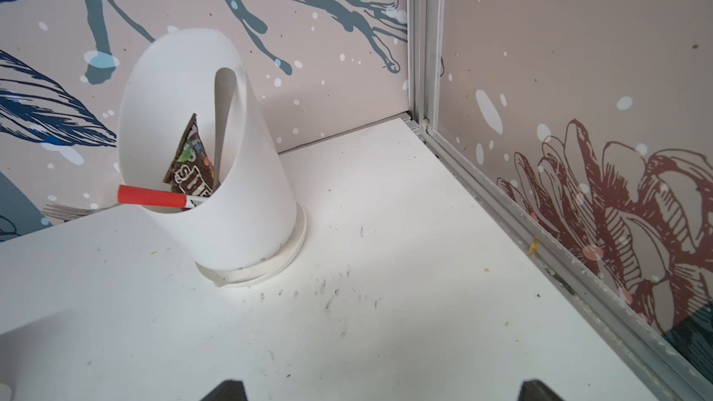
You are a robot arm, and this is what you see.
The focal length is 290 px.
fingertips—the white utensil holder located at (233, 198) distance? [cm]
18.5 centimetres
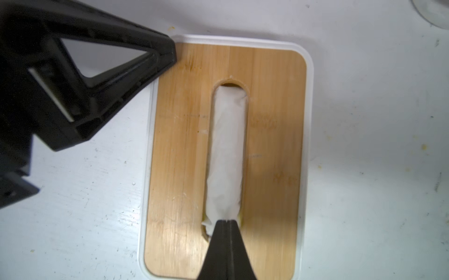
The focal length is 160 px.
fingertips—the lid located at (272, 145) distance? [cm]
6.4 centimetres
